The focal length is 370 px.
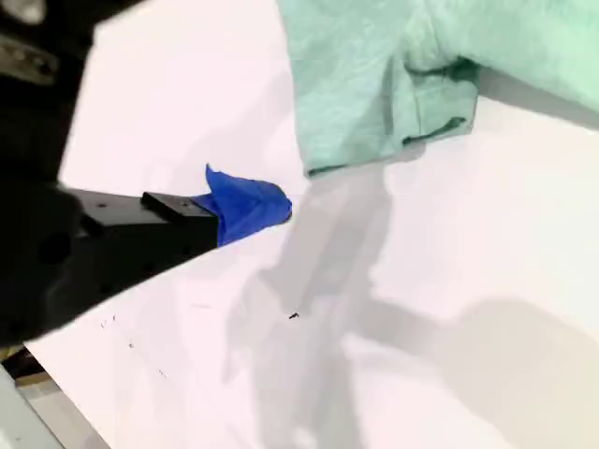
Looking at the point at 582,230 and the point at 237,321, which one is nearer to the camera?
the point at 582,230

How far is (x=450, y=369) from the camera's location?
0.119m

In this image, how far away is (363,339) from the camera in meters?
0.137

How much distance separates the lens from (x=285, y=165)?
0.473 feet

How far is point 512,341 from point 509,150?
5.8 centimetres

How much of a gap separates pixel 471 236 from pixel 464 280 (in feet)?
0.047

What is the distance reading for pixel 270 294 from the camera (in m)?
0.162

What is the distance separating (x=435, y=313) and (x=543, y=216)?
0.044 metres

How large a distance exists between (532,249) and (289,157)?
0.088 metres

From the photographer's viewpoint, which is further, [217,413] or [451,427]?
[217,413]

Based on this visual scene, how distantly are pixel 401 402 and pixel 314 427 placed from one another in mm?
39

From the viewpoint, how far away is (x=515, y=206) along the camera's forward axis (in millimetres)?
111

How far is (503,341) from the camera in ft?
0.362

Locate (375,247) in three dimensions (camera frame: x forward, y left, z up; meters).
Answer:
(0.135, -0.027, -0.007)

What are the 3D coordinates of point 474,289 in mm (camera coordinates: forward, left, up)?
(116, -54, -19)

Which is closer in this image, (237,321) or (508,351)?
(508,351)

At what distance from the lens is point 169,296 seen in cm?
19.3

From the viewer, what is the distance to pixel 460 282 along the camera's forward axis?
4.66 inches

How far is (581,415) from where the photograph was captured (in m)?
0.098

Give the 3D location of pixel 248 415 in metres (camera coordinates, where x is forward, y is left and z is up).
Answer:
(0.165, 0.024, -0.084)
